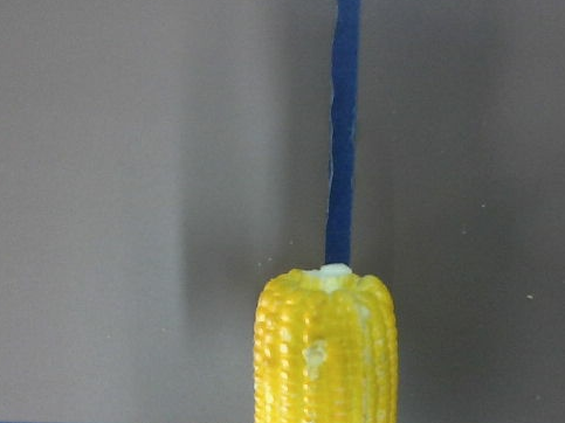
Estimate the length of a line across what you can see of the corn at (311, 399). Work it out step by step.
Actual span ≈ 4.8 cm
Endpoints: (255, 399), (395, 399)
Apparent span = 395 − 255 = 140 px
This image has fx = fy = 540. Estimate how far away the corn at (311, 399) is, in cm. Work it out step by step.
Depth = focal length × actual span / apparent span = 540 × 4.8 / 140 = 18.5 cm
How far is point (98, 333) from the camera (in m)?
0.220
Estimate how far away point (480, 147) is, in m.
0.216
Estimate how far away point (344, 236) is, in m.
0.219
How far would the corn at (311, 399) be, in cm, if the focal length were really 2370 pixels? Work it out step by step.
Depth = focal length × actual span / apparent span = 2370 × 4.8 / 140 = 81.3 cm
